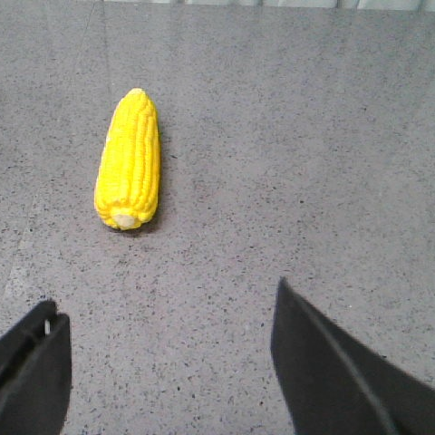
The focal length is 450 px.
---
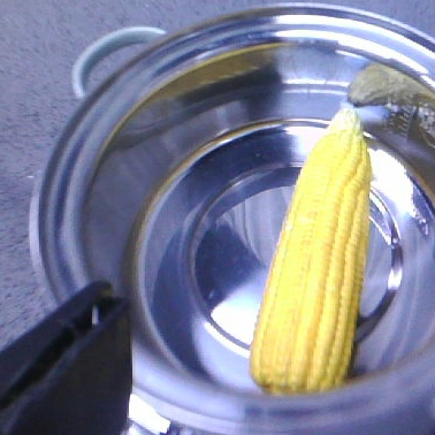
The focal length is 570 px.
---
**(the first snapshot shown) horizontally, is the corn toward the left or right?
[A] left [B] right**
A

